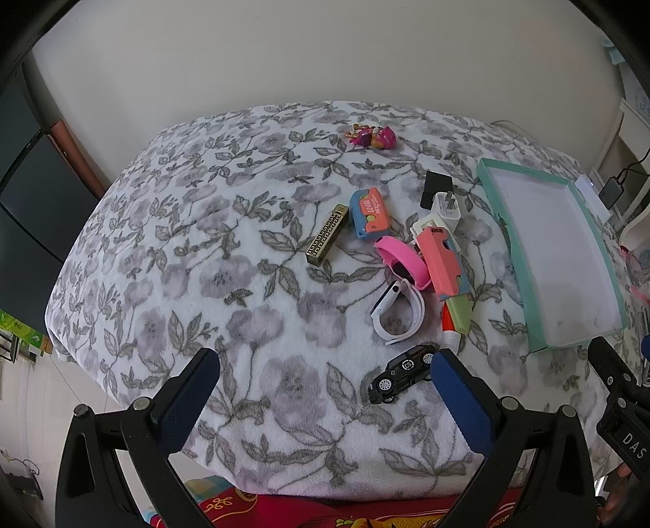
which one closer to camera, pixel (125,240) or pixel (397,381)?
Pixel (397,381).

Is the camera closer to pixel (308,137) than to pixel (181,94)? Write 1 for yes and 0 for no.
1

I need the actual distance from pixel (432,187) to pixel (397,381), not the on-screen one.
0.239 metres.

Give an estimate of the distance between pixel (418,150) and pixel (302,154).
0.200 metres.

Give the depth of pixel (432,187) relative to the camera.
0.287 metres.

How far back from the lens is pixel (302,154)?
0.391 metres.

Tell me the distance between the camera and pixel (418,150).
0.361 metres.

